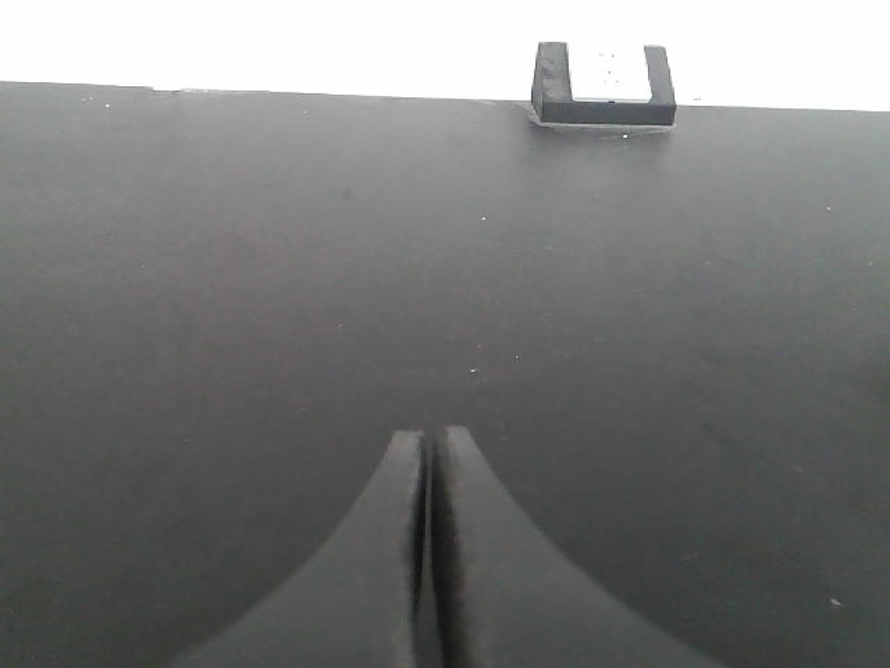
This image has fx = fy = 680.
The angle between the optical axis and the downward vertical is 56°.
